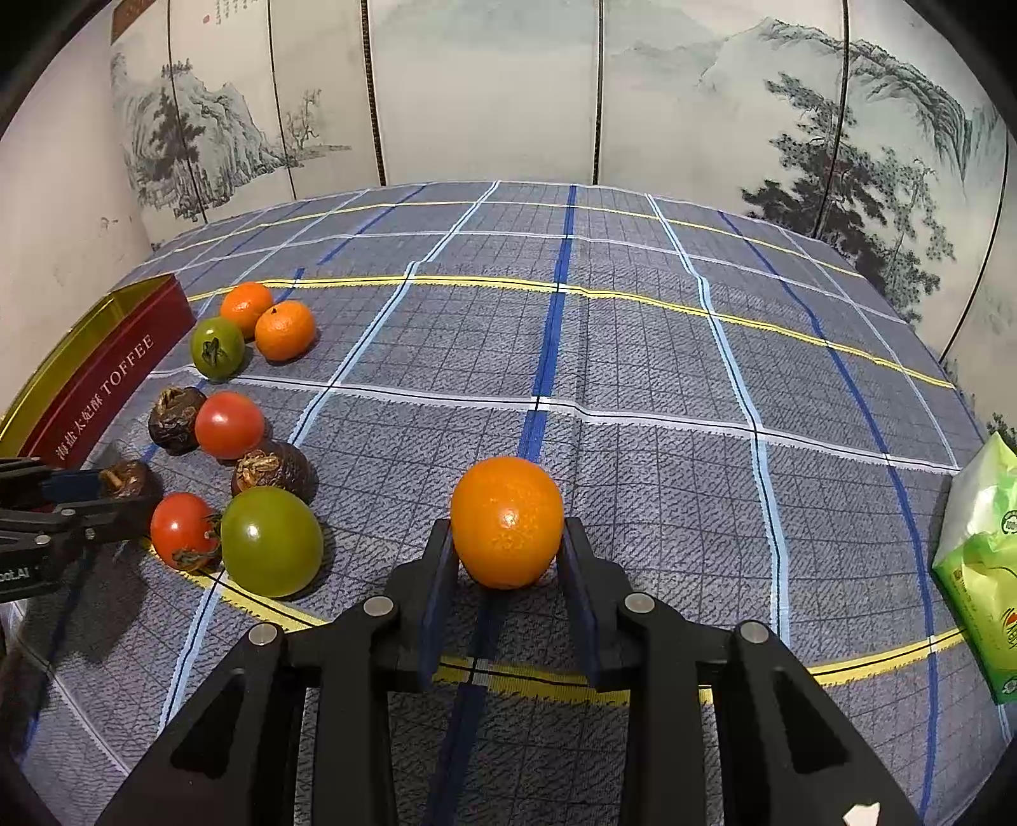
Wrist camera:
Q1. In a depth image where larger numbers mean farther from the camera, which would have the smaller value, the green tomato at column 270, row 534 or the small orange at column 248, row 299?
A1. the green tomato

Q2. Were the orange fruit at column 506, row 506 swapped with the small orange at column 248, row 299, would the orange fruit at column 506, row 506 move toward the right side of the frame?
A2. no

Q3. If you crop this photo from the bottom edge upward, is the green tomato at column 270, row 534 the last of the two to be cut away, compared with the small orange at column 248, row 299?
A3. no

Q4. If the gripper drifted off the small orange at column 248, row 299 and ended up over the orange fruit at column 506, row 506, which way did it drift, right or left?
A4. right

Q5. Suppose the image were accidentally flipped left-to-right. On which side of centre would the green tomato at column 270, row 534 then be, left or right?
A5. right

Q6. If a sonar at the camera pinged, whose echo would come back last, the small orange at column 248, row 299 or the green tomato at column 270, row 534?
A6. the small orange

